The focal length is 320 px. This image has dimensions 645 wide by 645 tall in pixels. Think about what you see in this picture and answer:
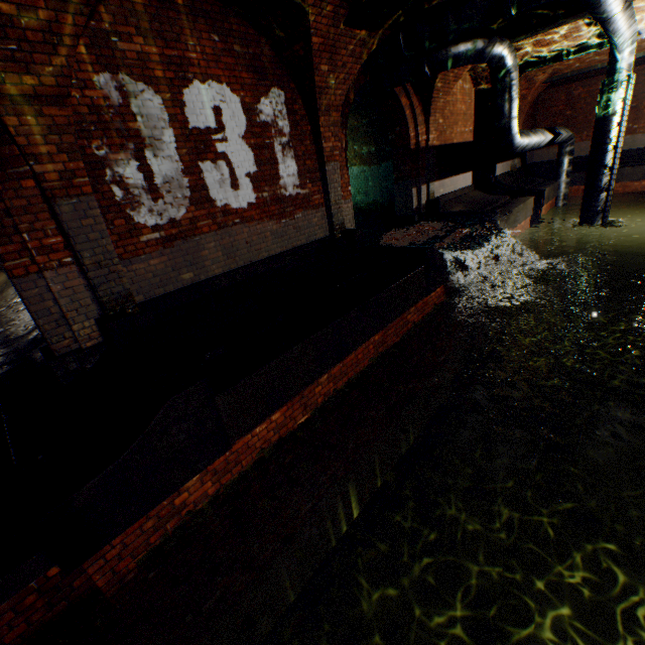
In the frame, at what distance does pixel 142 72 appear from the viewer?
448 centimetres

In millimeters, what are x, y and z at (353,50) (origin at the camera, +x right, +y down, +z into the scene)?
(592, -5231, 6211)

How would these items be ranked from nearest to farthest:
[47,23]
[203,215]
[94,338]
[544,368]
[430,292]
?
[47,23]
[94,338]
[203,215]
[430,292]
[544,368]

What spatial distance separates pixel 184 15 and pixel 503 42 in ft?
21.1

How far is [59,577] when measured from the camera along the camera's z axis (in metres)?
2.95

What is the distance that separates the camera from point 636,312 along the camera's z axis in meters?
12.7

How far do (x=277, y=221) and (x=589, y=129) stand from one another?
847 inches

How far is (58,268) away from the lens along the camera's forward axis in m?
4.10

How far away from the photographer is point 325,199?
24.4ft

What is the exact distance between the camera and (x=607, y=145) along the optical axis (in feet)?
35.8

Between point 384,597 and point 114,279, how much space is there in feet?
22.3

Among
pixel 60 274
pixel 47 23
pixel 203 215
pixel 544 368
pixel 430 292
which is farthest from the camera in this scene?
pixel 544 368

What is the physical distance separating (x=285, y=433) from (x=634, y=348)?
12530 millimetres

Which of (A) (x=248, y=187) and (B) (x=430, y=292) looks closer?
(A) (x=248, y=187)

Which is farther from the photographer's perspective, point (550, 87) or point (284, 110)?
point (550, 87)

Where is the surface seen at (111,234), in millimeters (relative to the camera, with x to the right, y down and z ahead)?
(-2969, -1240, 4535)

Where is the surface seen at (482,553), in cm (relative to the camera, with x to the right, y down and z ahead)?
(309, 448, 624)

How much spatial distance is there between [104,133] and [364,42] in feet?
16.7

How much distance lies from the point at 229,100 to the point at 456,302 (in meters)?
7.21

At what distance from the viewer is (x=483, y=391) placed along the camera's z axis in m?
9.80

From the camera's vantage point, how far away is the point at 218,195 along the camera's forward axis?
5.59 meters

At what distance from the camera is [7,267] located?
387 centimetres

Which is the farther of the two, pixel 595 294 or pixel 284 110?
pixel 595 294
